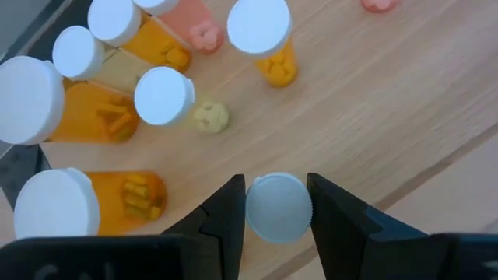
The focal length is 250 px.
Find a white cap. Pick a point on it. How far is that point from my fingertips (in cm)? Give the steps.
Where the fingertips would meet: at (274, 186), depth: about 11.0 cm
White cap: at (32, 96), depth: about 12.3 cm
Ahead = object depth - fingertip depth = 12.3 - 11.0 = 1.3 cm
Right of the fingertips: about -11.8 cm
Down from the fingertips: about -4.2 cm
Total distance = sqrt(ahead^2 + right^2 + down^2) = sqrt(1.3^2 + (-11.8)^2 + (-4.2)^2) = 12.6 cm
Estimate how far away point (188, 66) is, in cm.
17.6
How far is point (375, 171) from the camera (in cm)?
14.3
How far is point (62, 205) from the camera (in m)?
0.112
